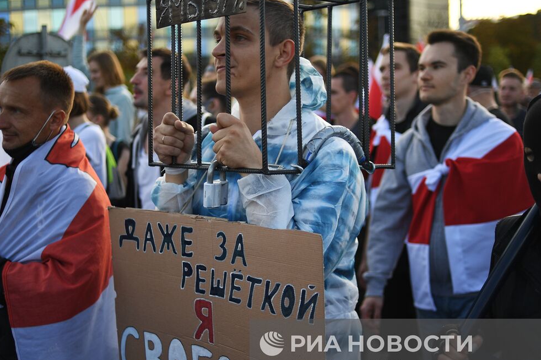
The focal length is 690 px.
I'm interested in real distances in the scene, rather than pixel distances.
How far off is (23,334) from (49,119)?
0.89 meters

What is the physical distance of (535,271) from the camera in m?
2.09

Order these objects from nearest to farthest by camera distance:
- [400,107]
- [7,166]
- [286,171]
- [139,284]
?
[286,171] < [139,284] < [7,166] < [400,107]

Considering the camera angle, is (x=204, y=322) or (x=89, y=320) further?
(x=89, y=320)

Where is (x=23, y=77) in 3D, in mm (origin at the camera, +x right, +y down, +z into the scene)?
(-1039, -430, 2869)

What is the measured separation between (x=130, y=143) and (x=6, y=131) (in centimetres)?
349

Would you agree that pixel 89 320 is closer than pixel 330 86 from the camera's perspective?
No

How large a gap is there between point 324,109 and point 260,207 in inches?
216

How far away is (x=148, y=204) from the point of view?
5.31 m

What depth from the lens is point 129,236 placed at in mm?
2420

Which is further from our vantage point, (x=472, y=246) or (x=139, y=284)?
(x=472, y=246)

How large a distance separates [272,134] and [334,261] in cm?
46

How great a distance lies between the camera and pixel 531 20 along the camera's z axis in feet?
117

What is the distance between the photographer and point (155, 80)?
5137 mm

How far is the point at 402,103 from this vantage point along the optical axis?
5.38 metres

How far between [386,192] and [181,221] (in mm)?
2192

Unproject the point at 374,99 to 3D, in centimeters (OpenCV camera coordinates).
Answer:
(109, -84, 729)

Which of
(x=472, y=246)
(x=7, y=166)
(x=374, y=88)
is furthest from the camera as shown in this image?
(x=374, y=88)

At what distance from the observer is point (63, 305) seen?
268cm

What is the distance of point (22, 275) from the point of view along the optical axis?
8.60 feet

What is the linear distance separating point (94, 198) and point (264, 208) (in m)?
1.06

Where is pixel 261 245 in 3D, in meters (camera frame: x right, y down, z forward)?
(-0.03, 0.19, 1.96)

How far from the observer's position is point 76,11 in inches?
320
